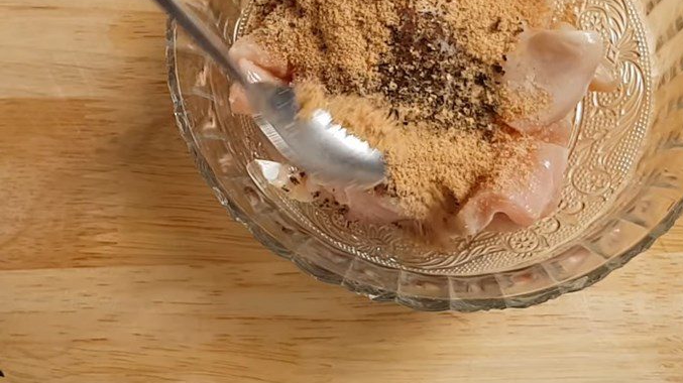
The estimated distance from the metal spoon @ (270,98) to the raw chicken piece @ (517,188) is 78mm.
